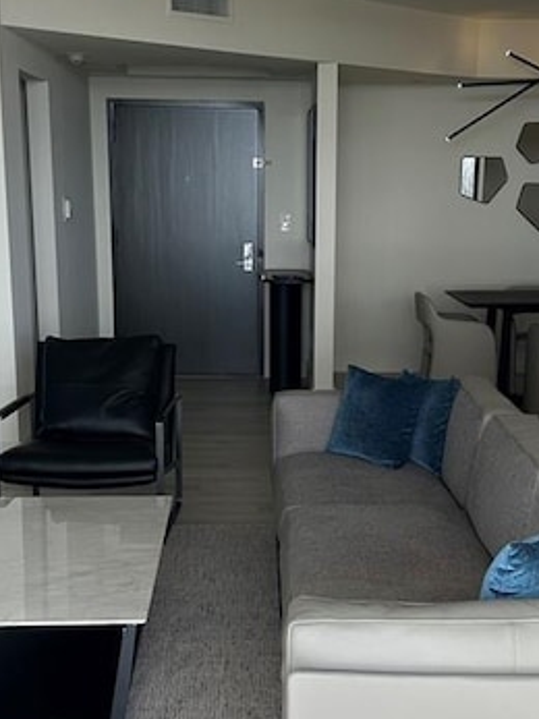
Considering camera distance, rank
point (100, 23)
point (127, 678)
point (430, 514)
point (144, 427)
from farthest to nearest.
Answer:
point (100, 23) > point (144, 427) > point (430, 514) > point (127, 678)

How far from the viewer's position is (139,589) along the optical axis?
329 centimetres

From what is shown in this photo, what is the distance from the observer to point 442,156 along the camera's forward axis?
29.0 feet

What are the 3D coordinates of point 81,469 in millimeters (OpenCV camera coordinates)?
(-741, 440, 4742)

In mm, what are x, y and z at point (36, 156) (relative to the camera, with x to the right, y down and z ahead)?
(-1365, -1180, 7216)

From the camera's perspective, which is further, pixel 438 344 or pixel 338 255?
pixel 338 255

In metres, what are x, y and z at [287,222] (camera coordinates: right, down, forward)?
(0.13, -0.99, 8.86)

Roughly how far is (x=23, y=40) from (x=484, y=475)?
3.82 meters

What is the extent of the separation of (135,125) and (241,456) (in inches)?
130

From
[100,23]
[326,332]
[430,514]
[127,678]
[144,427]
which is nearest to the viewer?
[127,678]

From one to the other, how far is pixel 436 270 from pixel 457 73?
1434 millimetres

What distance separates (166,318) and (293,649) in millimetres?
6630

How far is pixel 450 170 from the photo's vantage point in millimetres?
8859

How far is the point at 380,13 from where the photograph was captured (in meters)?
7.68

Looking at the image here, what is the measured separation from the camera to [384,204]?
8.85m

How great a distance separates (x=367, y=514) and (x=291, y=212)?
5.25m

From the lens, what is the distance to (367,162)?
883 cm

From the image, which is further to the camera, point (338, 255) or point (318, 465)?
point (338, 255)

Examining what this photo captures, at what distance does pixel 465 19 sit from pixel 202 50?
228 centimetres

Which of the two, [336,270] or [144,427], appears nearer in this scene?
[144,427]

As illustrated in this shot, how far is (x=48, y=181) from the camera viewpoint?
7.28 metres

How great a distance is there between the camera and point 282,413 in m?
4.90

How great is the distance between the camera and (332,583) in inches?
127
